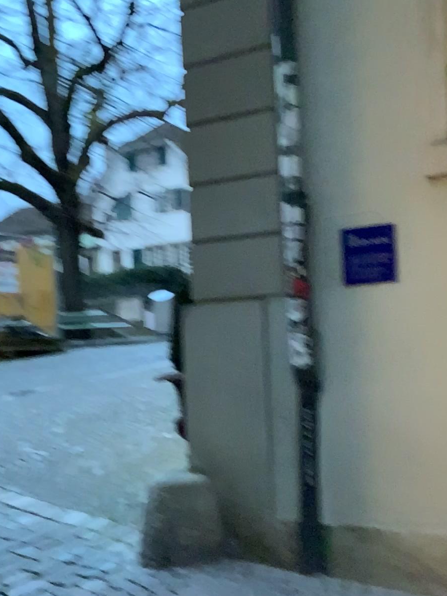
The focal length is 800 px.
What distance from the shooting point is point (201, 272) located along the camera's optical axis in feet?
14.2

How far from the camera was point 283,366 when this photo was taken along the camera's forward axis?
402cm

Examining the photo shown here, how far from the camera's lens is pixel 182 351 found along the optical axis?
14.4 feet

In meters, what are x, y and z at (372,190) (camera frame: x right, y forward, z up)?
(0.72, 3.83, 0.51)

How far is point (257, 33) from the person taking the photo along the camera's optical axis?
13.6 ft

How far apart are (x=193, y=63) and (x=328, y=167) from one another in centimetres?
102

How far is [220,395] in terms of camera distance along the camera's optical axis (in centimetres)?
422

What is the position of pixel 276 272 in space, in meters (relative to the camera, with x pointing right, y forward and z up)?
(0.27, 4.08, 0.13)

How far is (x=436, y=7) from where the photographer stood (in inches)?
147

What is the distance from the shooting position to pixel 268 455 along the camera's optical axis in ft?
13.3

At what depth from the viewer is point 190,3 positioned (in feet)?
14.4

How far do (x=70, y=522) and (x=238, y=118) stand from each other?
2.49m

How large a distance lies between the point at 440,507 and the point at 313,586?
27.4 inches

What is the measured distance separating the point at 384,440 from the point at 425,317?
24.5 inches

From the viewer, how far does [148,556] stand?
3.97 meters

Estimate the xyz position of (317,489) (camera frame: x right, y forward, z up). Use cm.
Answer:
(47, 393, -95)
